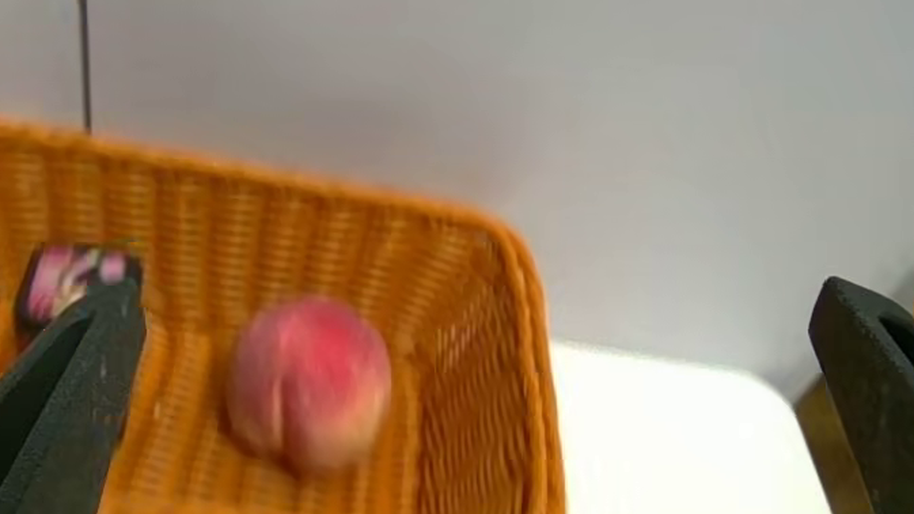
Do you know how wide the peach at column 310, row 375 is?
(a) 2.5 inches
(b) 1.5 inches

(a) 2.5 inches

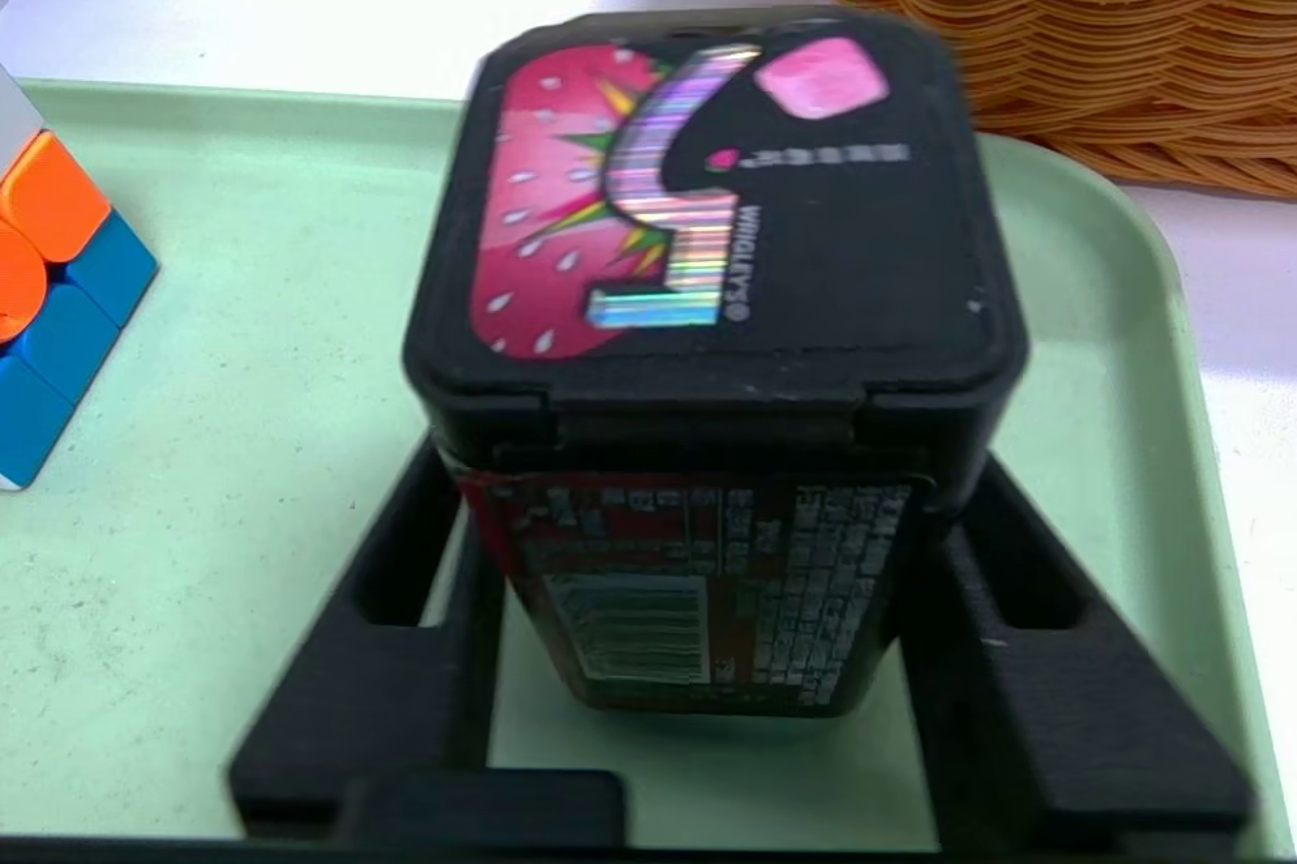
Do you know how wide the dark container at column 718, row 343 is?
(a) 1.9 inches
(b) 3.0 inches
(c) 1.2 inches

(a) 1.9 inches

